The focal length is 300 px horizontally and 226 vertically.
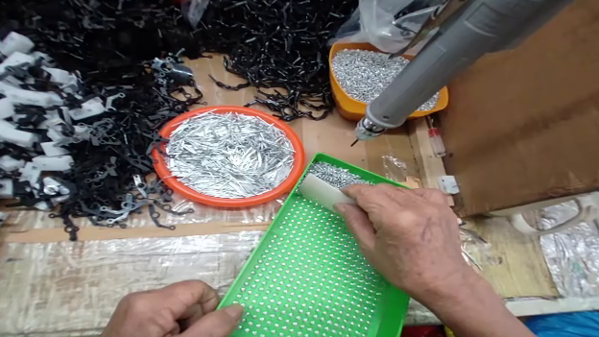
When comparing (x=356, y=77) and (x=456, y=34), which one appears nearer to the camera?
(x=456, y=34)

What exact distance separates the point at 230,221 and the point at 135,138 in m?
0.148

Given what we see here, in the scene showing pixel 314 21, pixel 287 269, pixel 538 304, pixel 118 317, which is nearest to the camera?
pixel 118 317

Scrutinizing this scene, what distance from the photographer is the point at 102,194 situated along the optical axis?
0.268m

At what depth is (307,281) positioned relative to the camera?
0.262 metres

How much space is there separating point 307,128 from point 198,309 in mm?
293

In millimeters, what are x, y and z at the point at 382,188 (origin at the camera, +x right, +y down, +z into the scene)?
(67, 23, 250)

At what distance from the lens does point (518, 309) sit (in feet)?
1.094

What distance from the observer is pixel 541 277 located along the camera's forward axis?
371mm

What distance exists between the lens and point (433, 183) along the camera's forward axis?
38.2 centimetres

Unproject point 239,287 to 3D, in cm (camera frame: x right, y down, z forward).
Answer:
(-5.1, 13.6, 24.0)

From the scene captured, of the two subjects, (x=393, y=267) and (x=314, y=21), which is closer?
(x=393, y=267)

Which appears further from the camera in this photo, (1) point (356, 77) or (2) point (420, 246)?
(1) point (356, 77)

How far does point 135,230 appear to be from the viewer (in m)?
0.272

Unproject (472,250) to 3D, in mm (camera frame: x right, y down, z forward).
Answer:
(209, 133, 365)

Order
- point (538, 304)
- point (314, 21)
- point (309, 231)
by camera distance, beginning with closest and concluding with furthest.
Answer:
1. point (309, 231)
2. point (538, 304)
3. point (314, 21)

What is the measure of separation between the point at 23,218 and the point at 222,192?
18.7 cm

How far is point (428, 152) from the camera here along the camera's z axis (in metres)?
0.407

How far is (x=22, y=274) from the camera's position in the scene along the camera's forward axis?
0.231 metres

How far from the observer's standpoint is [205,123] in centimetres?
33.4

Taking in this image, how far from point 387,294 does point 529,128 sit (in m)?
0.248

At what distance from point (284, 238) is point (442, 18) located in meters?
0.238

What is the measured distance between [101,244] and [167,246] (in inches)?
2.34
